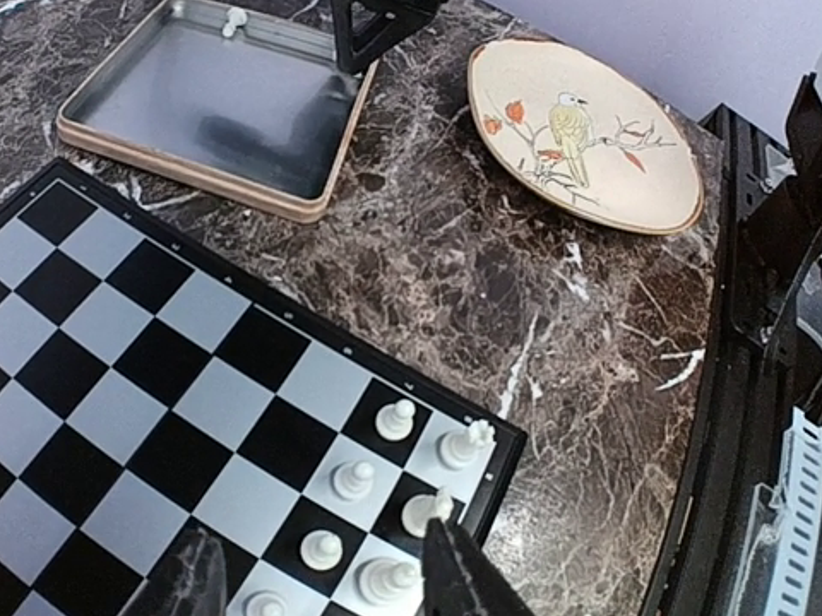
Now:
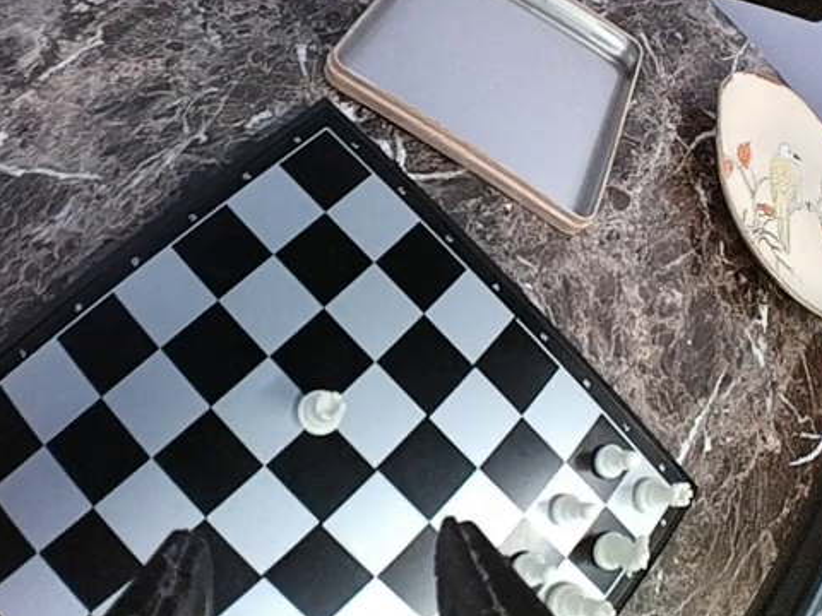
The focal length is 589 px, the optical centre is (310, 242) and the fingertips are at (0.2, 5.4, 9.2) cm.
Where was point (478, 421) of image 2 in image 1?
[226, 407]
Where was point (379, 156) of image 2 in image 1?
[106, 192]
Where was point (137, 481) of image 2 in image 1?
out of view
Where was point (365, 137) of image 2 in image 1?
[94, 180]
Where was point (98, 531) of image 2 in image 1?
out of view
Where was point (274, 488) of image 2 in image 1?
[29, 498]
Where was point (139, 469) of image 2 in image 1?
out of view
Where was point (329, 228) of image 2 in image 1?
[61, 260]
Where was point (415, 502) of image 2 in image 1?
[172, 496]
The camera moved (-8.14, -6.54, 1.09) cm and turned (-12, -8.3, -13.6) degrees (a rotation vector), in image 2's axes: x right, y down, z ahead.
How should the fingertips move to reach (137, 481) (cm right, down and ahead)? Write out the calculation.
In image 1: out of view, so can't triangulate
Depth: about 21.0 cm
Right of the camera: about -6.7 cm
Down from the camera: about 9.3 cm
Offset = (right, down, depth) - fingertips = (-6.7, 9.3, 21.0) - (0.2, 5.4, 9.2) = (-6.9, 3.9, 11.8) cm
Would closing now pinch that exact spot? no
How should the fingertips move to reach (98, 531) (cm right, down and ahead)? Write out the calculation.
In image 1: out of view, so can't triangulate
Depth: about 20.0 cm
Right of the camera: about -8.2 cm
Down from the camera: about 11.2 cm
Offset = (right, down, depth) - fingertips = (-8.2, 11.2, 20.0) - (0.2, 5.4, 9.2) = (-8.4, 5.8, 10.8) cm
Would closing now pinch that exact spot? no
